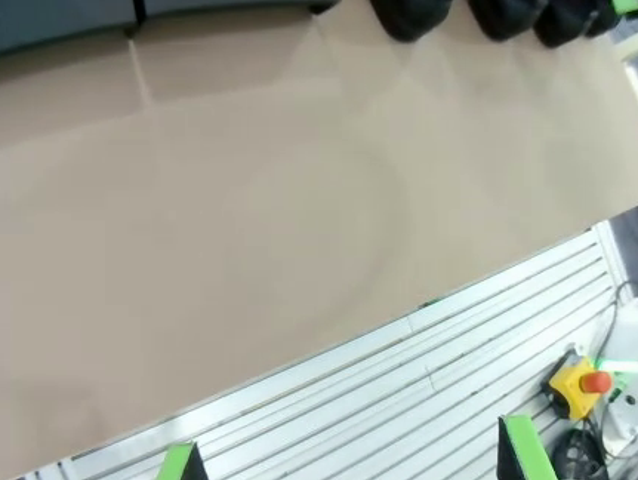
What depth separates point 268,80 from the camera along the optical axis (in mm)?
564

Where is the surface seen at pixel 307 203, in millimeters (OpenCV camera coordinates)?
(-12, -37, 550)

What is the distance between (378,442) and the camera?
668 mm

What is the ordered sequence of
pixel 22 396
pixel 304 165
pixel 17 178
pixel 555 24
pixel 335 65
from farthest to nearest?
pixel 555 24, pixel 335 65, pixel 304 165, pixel 17 178, pixel 22 396

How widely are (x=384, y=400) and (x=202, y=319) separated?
31.6cm

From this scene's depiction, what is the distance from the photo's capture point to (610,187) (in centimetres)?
78.4

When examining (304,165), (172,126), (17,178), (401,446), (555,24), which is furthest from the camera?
(555,24)

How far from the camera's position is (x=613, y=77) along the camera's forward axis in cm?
87.4

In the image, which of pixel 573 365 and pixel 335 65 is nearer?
pixel 335 65

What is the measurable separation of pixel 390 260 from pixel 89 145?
0.33m

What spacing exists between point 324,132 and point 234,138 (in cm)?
10.2

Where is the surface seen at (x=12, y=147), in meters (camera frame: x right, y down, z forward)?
(-0.282, -0.090, 0.439)

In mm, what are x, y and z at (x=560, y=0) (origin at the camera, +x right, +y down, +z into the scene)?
(372, -386, 736)

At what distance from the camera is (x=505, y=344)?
2.600 feet

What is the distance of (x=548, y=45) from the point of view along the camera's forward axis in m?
0.79

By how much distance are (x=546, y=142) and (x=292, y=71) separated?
396 mm

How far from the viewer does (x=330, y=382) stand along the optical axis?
2.169ft

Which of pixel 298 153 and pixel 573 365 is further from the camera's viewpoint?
pixel 573 365

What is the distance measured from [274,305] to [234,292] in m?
0.04

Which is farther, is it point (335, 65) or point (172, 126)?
point (335, 65)

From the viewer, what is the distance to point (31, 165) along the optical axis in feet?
1.46

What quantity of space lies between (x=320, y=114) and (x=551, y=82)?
1.408 ft

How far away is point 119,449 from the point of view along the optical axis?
539 millimetres
